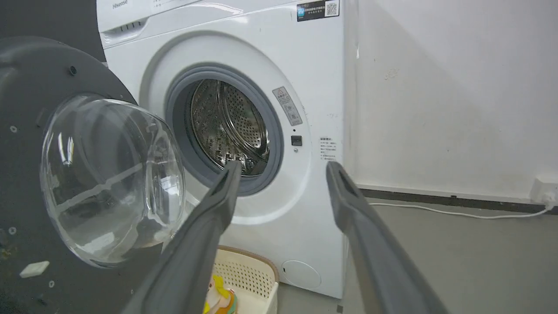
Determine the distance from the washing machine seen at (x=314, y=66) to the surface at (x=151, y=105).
It comes to 0.455 meters.
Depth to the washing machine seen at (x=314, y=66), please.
Around 0.358 meters.
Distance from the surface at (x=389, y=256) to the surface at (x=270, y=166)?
Roughly 0.436 meters.
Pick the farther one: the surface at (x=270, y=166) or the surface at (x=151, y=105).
Looks like the surface at (x=151, y=105).
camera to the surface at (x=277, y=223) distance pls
The depth is 0.541 meters.
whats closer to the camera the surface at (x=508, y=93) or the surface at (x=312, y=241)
Going with the surface at (x=312, y=241).
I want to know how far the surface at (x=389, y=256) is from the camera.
Roughly 0.064 meters.
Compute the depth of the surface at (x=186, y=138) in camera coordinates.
0.625 meters, roughly.
